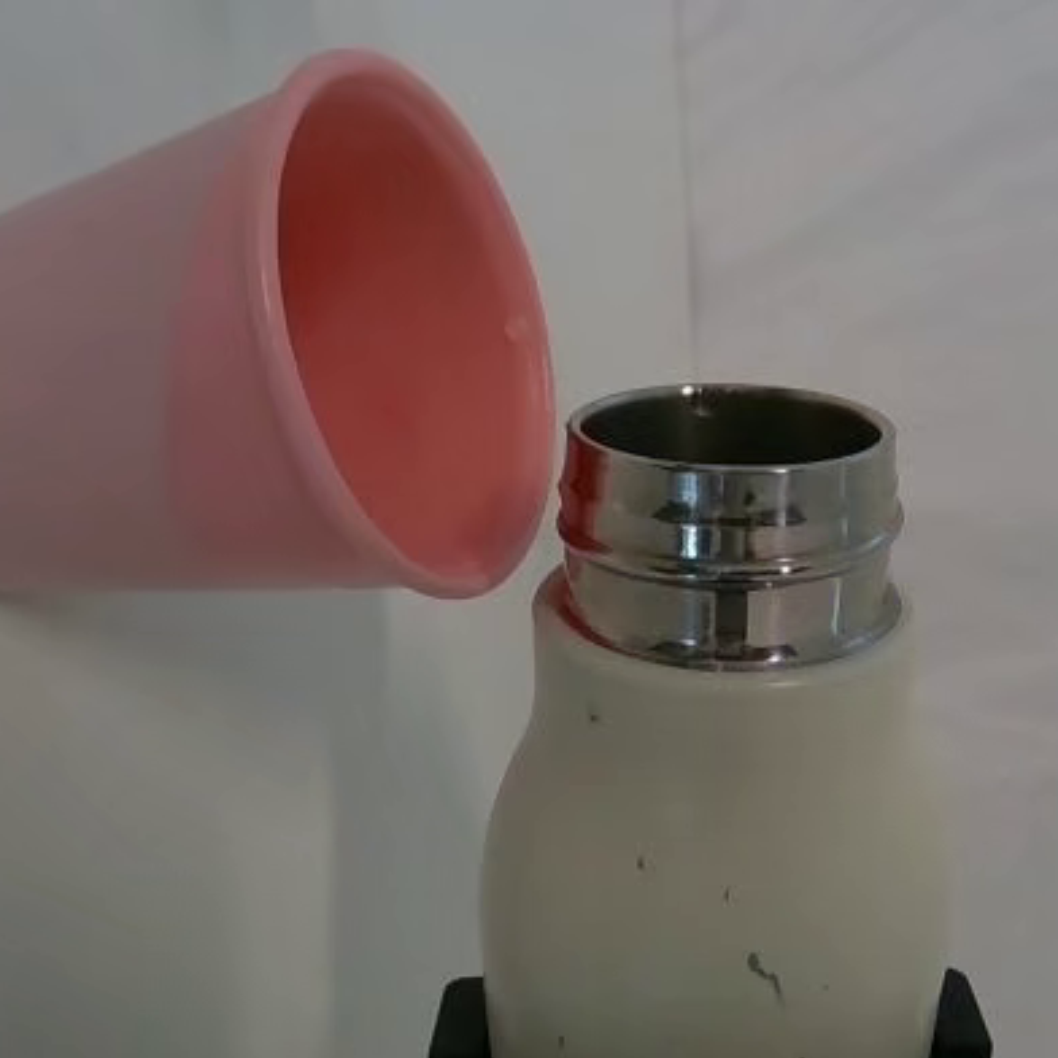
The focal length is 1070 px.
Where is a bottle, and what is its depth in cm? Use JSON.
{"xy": [713, 875], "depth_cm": 12.4}
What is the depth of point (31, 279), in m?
0.124
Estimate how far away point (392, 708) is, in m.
0.264
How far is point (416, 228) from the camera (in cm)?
15.7
